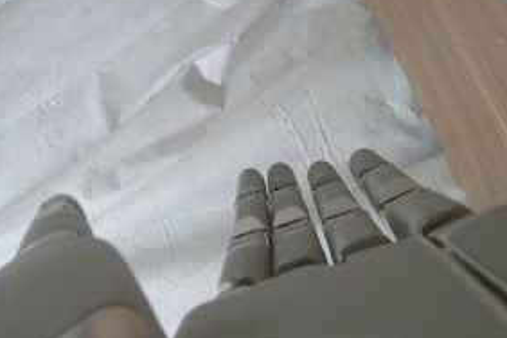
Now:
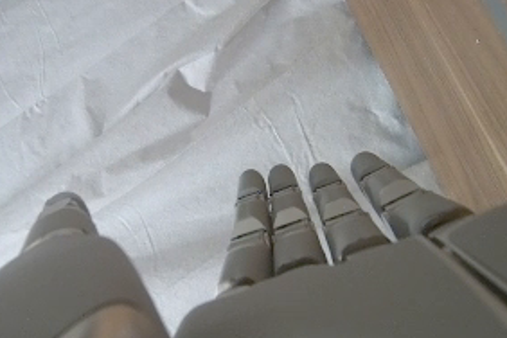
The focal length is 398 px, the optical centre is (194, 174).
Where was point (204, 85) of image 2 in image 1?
[219, 78]
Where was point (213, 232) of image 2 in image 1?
[227, 224]
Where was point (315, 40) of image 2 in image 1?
[331, 32]
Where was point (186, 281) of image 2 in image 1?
[202, 272]
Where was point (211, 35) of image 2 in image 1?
[226, 27]
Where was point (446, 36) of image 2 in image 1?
[468, 33]
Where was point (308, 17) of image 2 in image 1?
[324, 8]
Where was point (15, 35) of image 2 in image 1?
[30, 28]
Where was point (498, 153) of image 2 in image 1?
out of view
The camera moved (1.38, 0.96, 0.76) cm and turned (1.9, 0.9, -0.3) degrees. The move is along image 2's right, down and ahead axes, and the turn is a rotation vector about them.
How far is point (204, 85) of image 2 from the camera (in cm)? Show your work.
In image 1: (219, 78)
Lens distortion: small, but non-square pixels can throw off triangulation
Depth ≈ 59.1 cm
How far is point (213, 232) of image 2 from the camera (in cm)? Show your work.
In image 1: (227, 224)
Lens distortion: small
With the camera's turn undone = (227, 224) rotated by (-1.9, -0.9, 0.3) degrees = (221, 238)
Parallax in x = 221 − 213 = 8 px, too small to triangulate
Depth ≈ 57.7 cm
